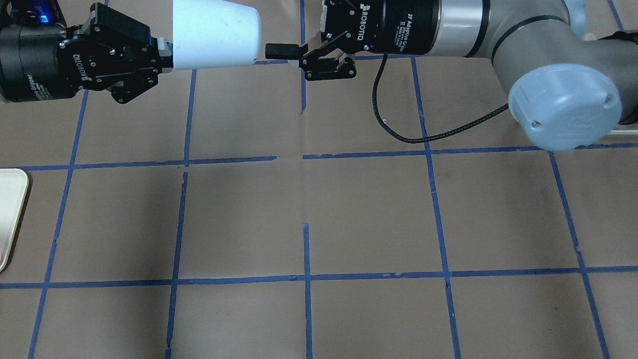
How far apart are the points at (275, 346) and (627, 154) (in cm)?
75.9
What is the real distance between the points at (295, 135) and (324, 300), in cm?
33.1
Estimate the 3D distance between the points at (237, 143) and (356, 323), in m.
0.42
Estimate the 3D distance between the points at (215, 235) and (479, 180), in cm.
51.5
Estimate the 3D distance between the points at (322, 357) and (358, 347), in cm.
6.2
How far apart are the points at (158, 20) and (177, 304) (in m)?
0.54
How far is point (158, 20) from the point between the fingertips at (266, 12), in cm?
11.3
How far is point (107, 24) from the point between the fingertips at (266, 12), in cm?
15.6
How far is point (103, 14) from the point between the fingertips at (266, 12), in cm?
15.8
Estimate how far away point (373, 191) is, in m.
0.84
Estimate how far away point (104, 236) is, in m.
0.84
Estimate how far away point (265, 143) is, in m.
0.90
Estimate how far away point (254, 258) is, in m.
0.80
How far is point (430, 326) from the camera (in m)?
0.74
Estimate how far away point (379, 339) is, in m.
0.74
